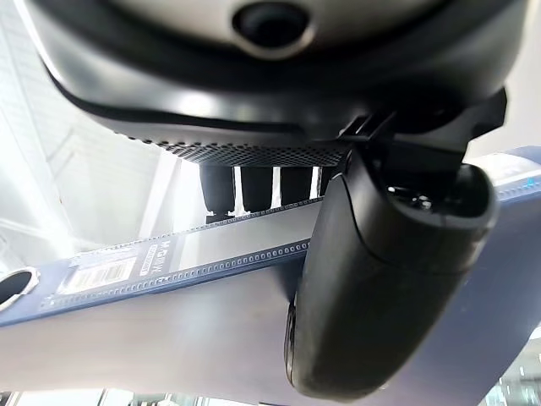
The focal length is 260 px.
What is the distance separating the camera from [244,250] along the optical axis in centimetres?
10.0

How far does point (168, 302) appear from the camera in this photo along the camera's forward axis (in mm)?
101

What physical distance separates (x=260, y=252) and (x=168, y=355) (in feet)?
0.252

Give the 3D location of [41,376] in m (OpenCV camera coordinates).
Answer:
(-0.121, 0.082, 0.126)

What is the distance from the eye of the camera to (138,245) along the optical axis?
0.123 meters

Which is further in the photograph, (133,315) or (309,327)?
(133,315)

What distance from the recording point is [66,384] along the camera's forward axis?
13.4 centimetres

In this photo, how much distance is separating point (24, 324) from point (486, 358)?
0.230 metres

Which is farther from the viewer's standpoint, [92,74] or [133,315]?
[133,315]

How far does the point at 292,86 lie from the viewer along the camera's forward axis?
0.050 meters

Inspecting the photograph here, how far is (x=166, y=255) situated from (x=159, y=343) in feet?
0.139

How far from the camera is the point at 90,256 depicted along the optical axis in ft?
0.413

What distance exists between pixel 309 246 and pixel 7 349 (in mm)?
150

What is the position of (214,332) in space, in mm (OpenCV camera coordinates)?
(-30, 53, 114)

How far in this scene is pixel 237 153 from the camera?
76 mm

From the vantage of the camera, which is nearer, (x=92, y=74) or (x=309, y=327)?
(x=92, y=74)

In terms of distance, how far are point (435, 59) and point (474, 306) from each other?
12.3 centimetres

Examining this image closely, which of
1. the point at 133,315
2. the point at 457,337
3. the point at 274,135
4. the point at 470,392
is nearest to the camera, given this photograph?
the point at 274,135

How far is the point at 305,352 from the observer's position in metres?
0.073

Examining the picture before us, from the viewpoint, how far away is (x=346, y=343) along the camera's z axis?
64 mm

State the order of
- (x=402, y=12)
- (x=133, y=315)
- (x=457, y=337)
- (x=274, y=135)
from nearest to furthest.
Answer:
(x=402, y=12) < (x=274, y=135) < (x=133, y=315) < (x=457, y=337)

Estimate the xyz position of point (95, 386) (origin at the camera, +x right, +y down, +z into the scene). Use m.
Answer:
(-0.100, 0.093, 0.136)

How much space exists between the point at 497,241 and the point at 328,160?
0.265ft
